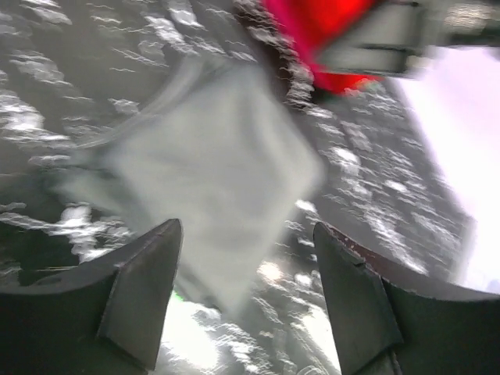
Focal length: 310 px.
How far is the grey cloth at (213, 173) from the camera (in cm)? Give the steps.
Real span ≈ 20.3 cm
Endpoints: (140, 114), (283, 230)
Apparent span = sqrt((283 - 140)^2 + (230 - 114)^2) = 184 px
Distance = focal length * real span / apparent span = 310 * 20.3 / 184 = 34.2 cm
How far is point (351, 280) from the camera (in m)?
0.098
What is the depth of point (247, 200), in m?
0.339
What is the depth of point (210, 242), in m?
0.315
